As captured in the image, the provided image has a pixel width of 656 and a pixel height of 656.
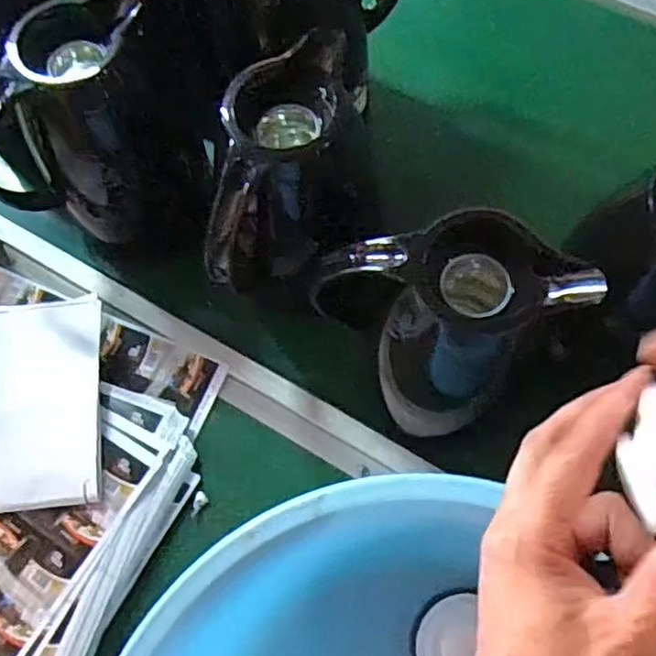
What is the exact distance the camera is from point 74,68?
474mm

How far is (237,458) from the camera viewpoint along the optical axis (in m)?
0.547

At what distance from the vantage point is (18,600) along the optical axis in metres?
0.484

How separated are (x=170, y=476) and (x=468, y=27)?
0.532 meters

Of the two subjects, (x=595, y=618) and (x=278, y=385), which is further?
(x=278, y=385)

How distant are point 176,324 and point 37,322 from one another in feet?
0.361

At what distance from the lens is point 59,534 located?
1.640 ft

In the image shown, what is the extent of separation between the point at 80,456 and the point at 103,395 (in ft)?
0.170

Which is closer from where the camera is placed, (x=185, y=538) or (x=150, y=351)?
(x=185, y=538)

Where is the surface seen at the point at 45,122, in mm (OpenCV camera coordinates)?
(-199, -145, 486)

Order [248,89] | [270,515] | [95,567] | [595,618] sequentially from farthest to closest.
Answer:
[95,567], [248,89], [270,515], [595,618]

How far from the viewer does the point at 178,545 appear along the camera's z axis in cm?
52.0

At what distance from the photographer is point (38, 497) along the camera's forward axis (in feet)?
1.648

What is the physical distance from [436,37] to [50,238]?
0.431m

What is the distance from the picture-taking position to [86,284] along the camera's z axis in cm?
59.4

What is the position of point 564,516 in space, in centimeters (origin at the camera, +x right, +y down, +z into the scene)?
(8.9, 7.1, 25.4)

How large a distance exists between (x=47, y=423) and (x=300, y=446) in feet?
0.645

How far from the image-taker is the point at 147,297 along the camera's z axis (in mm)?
595

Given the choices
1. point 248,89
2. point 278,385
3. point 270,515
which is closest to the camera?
point 270,515

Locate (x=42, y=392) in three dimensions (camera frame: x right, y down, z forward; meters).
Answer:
(-0.223, 0.051, 0.532)

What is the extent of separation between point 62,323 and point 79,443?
3.95 inches

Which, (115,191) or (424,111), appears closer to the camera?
(115,191)

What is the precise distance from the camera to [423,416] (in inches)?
19.18
